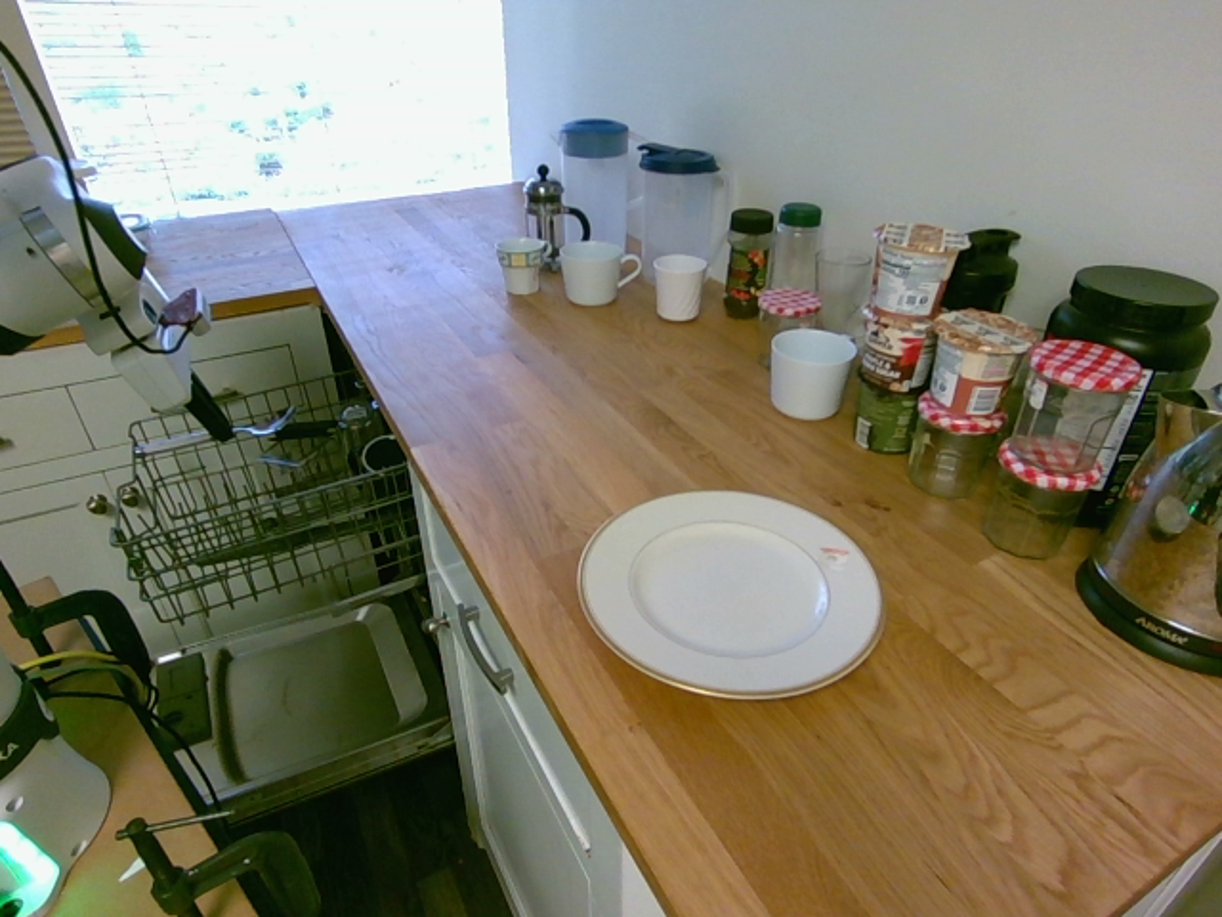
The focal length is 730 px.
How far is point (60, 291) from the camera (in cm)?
68.0
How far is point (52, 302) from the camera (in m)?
0.681
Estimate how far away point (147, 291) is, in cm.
81.0
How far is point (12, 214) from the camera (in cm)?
71.3
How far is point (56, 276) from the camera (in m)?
0.674
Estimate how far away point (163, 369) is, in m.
0.789
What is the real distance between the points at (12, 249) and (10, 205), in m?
0.081
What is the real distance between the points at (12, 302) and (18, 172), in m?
0.144
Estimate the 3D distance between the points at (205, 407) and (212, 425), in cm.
2.8
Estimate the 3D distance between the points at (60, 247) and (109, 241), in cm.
3.9
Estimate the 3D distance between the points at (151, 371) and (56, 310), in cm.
11.2
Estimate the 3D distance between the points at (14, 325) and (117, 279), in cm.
9.4
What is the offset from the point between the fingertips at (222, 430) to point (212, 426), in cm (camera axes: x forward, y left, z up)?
-2.0, 0.2, 0.4
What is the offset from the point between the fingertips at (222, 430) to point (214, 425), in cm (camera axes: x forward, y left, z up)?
-2.0, -0.1, 0.6
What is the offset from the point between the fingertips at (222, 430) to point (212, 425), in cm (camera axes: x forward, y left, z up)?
-2.1, 0.1, 0.6
